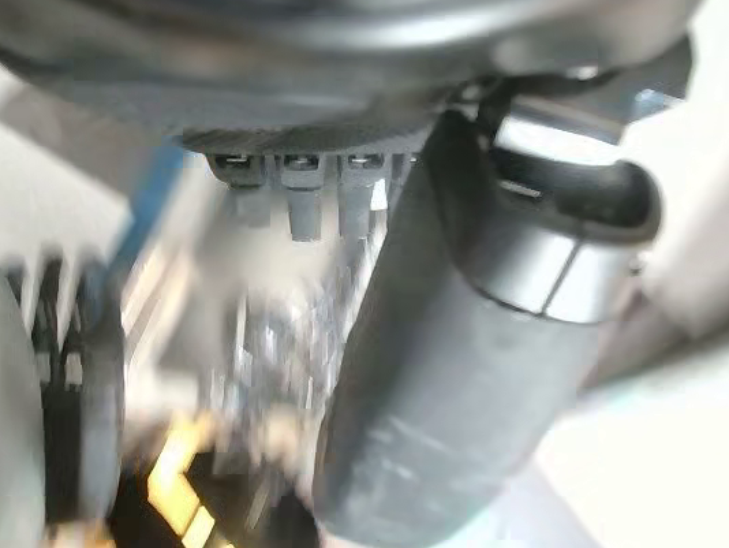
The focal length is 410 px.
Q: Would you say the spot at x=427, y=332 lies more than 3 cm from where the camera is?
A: yes
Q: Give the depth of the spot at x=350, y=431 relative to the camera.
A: approximately 8.0 cm
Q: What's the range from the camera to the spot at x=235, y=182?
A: approximately 12.6 cm
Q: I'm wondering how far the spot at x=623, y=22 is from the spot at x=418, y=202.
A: approximately 3.1 cm
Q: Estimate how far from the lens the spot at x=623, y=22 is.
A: approximately 4.6 cm
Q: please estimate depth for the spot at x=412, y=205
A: approximately 6.4 cm
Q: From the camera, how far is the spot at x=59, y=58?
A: approximately 4.7 cm
